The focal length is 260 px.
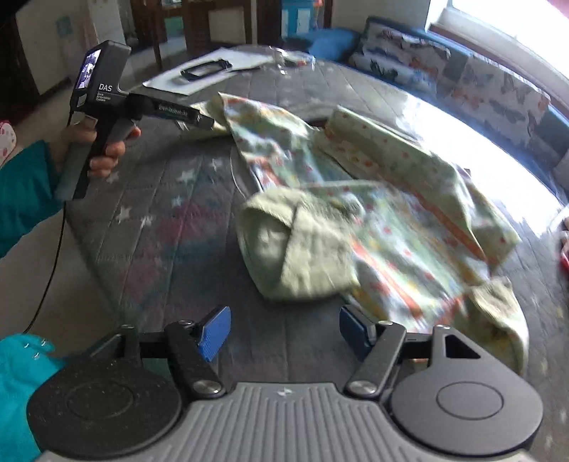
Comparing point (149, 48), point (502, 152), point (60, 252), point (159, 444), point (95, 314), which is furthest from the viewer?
point (149, 48)

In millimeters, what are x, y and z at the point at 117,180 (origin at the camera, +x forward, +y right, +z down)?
(320, -244, -98)

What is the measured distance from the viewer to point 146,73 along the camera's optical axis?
2.203 meters

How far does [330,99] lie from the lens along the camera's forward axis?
45.1cm

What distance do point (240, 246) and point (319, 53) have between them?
1.466 metres

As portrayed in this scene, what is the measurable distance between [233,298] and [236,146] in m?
0.220

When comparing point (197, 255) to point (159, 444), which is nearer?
point (159, 444)

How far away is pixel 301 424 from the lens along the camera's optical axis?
0.043m

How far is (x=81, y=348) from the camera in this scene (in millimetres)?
198

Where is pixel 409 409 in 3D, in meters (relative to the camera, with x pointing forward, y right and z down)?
(0.044, 0.026, 0.034)

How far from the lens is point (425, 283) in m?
0.245

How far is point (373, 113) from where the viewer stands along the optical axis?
1.413 ft

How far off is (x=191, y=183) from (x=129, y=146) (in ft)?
0.568

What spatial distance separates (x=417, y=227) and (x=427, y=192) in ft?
0.196

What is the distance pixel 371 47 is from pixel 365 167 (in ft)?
5.277

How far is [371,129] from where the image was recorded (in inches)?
12.99

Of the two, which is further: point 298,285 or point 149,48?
point 149,48

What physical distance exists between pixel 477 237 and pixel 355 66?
1560 millimetres

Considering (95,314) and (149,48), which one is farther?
(149,48)

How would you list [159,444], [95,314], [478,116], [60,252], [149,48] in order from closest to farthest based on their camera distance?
[159,444], [95,314], [60,252], [478,116], [149,48]

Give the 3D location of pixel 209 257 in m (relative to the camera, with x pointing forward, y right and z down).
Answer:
(0.259, -0.076, 0.010)

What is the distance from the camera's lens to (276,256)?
243mm

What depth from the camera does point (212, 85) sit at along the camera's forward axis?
0.475m
